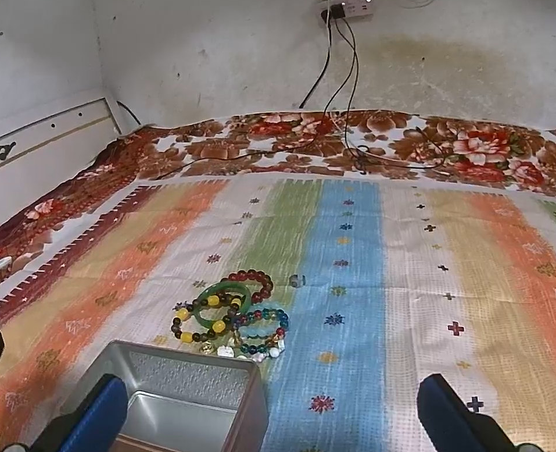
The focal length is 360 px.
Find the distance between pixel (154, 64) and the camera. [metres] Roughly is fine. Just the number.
1.26
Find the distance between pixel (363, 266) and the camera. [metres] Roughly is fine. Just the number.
0.48
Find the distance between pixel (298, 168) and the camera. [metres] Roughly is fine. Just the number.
0.90
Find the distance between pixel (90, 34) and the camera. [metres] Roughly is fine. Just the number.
1.20
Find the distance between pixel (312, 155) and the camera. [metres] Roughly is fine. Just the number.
0.99
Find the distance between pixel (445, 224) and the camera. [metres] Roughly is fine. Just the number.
0.57
